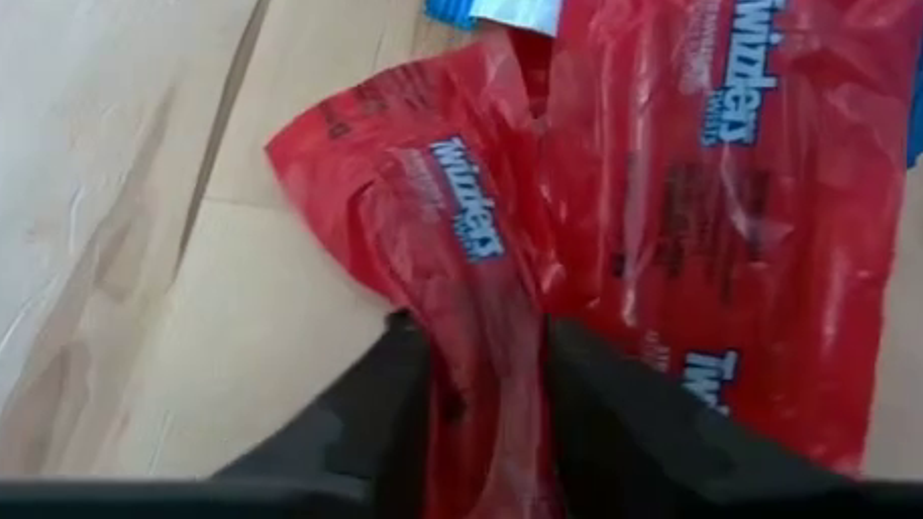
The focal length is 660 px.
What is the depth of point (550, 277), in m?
0.104
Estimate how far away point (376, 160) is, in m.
0.113
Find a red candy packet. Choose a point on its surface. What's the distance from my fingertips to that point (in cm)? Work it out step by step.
Where the fingertips would meet: at (488, 344), depth ≈ 11.0 cm
Red candy packet: at (738, 49), depth ≈ 9.8 cm
Forward = object depth - fingertip depth = 9.8 - 11.0 = -1.2 cm
Right of the fingertips ≈ 3.7 cm
Down from the fingertips ≈ -4.6 cm
Total distance = √(forward² + right² + down²) = √((-1.2)² + 3.7² + (-4.6)²) = 6.0 cm
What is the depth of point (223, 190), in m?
0.127
